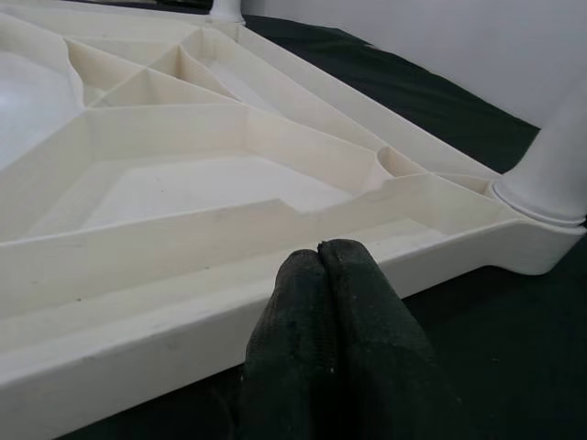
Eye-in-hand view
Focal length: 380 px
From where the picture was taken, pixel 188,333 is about 127 mm away.
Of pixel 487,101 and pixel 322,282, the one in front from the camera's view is pixel 322,282.
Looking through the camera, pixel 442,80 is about 730 mm away.
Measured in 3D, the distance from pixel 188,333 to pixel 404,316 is 85 mm.
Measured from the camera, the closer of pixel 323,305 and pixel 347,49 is pixel 323,305.
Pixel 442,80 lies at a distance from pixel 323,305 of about 771 mm.
